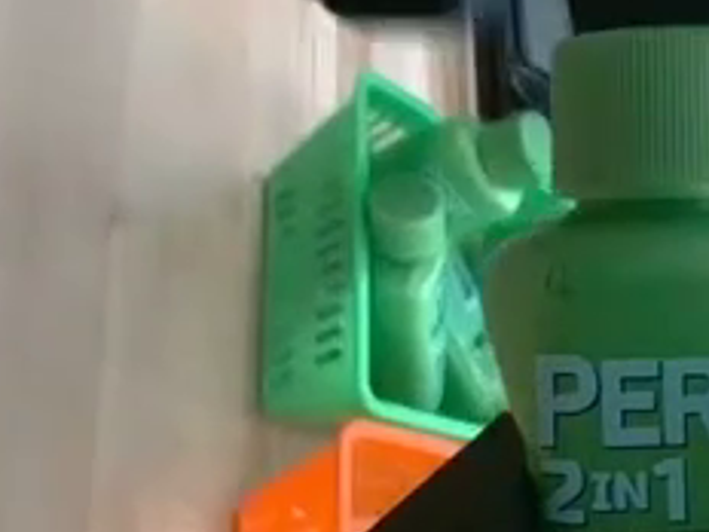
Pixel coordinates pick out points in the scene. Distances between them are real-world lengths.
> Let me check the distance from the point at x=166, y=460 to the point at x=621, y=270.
23.6 cm
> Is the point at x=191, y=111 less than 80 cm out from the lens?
yes
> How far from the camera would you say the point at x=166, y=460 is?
30.0 cm
